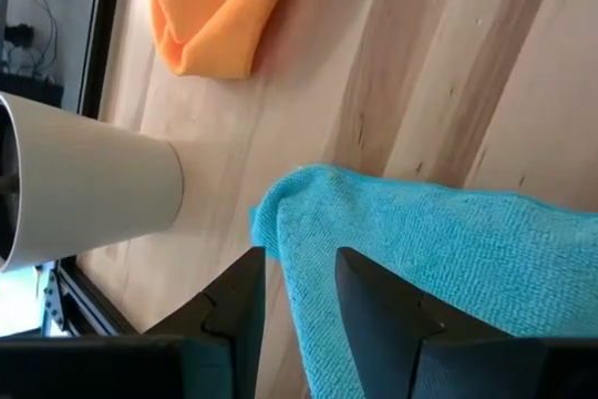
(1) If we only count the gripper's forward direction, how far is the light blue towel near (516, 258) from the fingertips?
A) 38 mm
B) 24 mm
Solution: B) 24 mm
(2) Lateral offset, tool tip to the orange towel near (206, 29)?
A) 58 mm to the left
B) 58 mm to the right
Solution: A) 58 mm to the left
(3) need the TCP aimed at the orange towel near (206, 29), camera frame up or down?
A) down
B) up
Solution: B) up
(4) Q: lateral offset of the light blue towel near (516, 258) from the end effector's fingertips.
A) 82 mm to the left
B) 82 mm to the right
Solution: B) 82 mm to the right
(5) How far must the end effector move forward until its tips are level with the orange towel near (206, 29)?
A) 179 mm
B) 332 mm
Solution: A) 179 mm
